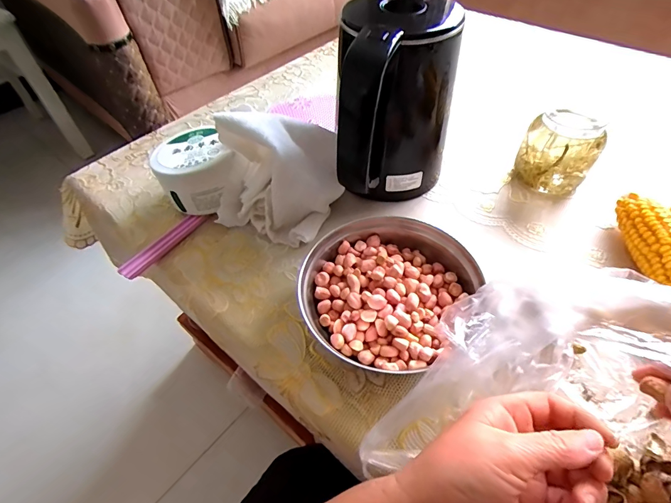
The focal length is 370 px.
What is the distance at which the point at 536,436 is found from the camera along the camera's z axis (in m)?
0.202

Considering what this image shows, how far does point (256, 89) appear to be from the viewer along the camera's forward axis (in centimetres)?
58.6

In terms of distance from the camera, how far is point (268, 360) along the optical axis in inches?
12.16

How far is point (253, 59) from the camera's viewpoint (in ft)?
3.780

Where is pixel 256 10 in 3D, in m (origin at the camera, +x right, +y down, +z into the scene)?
(-0.228, -0.695, 1.069)

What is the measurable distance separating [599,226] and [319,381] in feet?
1.075

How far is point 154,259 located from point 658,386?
0.405m

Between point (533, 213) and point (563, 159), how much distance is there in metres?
0.061

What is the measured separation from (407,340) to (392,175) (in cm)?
18.3

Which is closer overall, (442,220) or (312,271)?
(312,271)

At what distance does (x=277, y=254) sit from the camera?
0.372 meters

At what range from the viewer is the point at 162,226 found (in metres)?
0.429

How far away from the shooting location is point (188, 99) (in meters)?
1.089

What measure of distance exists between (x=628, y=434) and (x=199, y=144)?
446 millimetres

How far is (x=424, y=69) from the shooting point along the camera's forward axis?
33.7cm

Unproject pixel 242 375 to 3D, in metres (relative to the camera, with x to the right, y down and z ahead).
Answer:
(-0.155, 0.208, 0.618)

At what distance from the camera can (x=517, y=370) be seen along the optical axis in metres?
0.254

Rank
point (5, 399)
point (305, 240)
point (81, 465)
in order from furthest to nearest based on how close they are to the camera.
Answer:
point (5, 399)
point (81, 465)
point (305, 240)

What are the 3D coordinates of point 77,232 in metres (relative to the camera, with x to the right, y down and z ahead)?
(-0.366, -0.026, 0.526)

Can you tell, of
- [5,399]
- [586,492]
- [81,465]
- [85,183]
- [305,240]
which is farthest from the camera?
[5,399]

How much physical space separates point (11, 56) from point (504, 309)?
138.0 cm

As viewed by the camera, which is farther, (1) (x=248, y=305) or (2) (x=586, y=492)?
(1) (x=248, y=305)

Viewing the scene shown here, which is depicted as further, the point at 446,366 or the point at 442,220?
the point at 442,220
